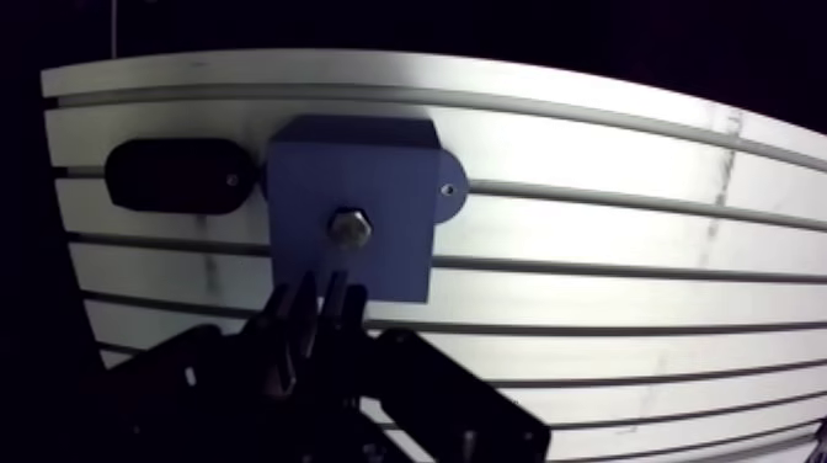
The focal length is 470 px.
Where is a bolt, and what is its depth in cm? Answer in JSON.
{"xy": [348, 229], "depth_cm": 20.3}
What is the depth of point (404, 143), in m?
0.20
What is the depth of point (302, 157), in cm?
19.3
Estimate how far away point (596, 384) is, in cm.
34.3
